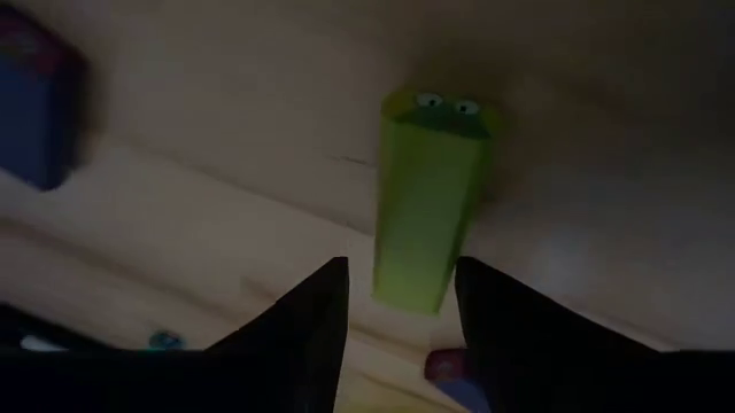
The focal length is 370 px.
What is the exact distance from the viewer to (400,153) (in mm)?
83

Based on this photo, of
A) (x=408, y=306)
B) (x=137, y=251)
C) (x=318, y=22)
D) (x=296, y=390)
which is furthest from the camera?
(x=137, y=251)

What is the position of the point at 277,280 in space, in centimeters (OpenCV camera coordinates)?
(-4.4, 3.3, 17.6)

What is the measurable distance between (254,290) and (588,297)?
5.95 inches

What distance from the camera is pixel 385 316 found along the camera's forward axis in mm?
167

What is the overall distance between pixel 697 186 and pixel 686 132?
0.01 metres

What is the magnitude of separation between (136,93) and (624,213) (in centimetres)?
14.3

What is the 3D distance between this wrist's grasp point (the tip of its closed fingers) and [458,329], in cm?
6.2

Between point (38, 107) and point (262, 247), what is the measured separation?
0.282 ft

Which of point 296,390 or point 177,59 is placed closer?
point 296,390

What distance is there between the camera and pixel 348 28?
0.261 feet

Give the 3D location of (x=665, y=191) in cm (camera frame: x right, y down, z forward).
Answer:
(6.6, -0.4, 8.2)

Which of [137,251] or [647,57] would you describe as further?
[137,251]

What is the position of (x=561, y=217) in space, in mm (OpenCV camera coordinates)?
(50, 2, 97)

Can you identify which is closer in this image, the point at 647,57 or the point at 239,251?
the point at 647,57

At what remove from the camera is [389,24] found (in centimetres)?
7.6

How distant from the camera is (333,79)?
9.0cm

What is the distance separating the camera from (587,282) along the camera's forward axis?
0.365 ft

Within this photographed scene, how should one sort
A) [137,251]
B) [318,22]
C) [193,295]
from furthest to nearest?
[193,295], [137,251], [318,22]

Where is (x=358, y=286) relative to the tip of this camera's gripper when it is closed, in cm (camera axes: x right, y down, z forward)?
(-1.5, 1.3, 4.7)

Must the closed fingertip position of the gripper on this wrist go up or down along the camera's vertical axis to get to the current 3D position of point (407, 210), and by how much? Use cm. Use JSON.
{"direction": "up", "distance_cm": 1.9}

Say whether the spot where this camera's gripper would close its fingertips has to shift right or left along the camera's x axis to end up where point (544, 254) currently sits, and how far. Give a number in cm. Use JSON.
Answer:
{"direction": "right", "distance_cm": 4.1}

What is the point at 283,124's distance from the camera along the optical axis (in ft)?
0.34

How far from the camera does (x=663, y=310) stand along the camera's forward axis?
0.358 feet

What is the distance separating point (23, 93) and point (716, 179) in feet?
0.59

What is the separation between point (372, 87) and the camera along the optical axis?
8.8cm

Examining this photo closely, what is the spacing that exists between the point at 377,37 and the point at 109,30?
77 mm
